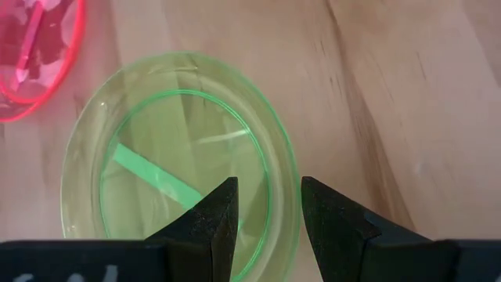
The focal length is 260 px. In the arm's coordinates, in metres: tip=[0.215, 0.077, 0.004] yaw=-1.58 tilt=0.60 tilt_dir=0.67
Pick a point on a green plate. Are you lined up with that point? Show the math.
Green plate: at (180, 157)
Spot straight below the gripper: (284, 183)
Gap right in the image: about -0.062 m
Gap up in the image: about 0.013 m
Image right, in the arm's axes = (cos(yaw), sin(yaw)) = (cos(-1.58), sin(-1.58)) = (-0.009, -1.000)
Image up, in the arm's axes = (-sin(yaw), cos(yaw)) = (1.000, -0.009)
Move = gap right * image right + gap up * image up = -0.062 * (-0.009, -1.000) + 0.013 * (1.000, -0.009) = (0.014, 0.062) m
New position = tip + move = (0.215, 0.077) + (0.014, 0.062) = (0.229, 0.139) m
Distance to move = sqrt(0.014^2 + 0.062^2) = 0.064 m
Lined up (within 0.02 m)? 0.064 >= 0.02, so no
